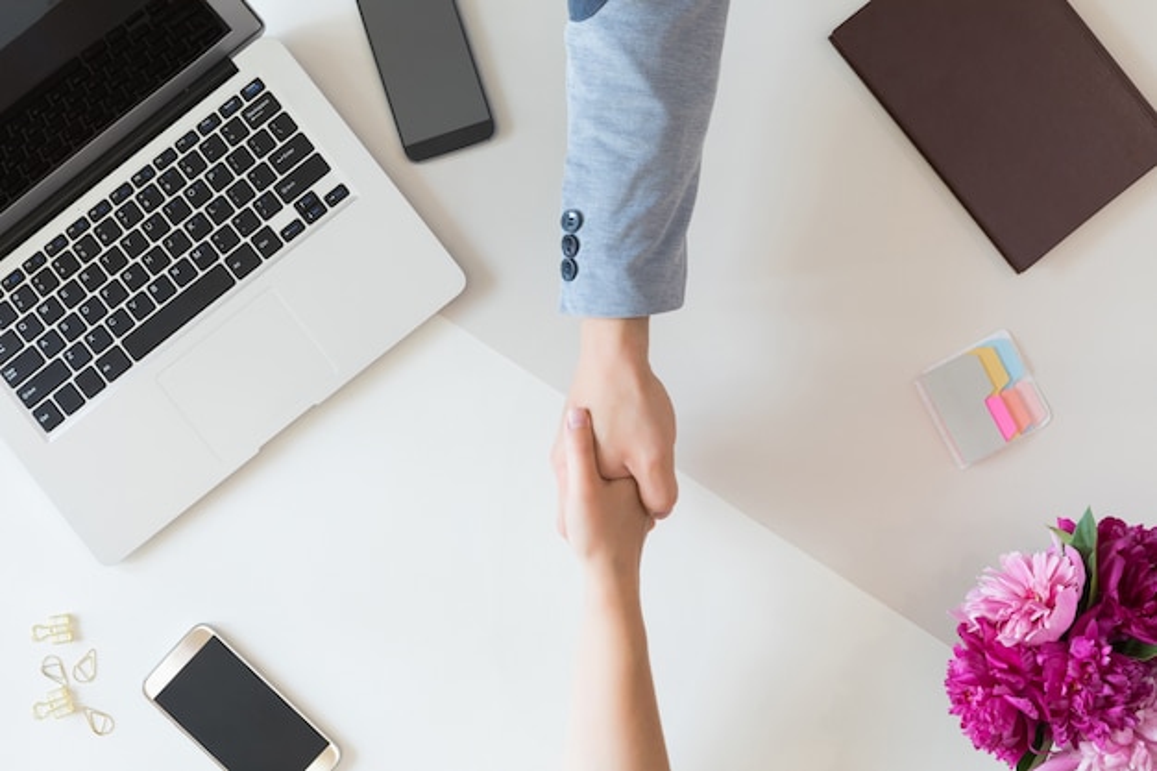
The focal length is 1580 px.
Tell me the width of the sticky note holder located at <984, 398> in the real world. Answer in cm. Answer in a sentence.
From the image, the width of the sticky note holder located at <984, 398> is estimated at 7.8 centimeters.

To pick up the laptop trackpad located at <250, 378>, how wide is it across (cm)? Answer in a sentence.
The laptop trackpad located at <250, 378> is roughly 10.3 centimeters across.

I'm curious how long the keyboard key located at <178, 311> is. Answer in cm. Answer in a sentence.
Lengthwise, the keyboard key located at <178, 311> comes in at around 8.9 centimeters.

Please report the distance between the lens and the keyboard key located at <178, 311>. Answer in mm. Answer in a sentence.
Looking through the camera, the keyboard key located at <178, 311> is about 1107 millimeters away.

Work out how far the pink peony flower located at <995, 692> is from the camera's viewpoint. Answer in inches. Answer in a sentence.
The z-distance from the camera to the pink peony flower located at <995, 692> is 40.4 inches.

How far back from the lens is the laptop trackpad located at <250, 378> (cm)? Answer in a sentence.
The laptop trackpad located at <250, 378> is at a depth of 111.3 centimeters.

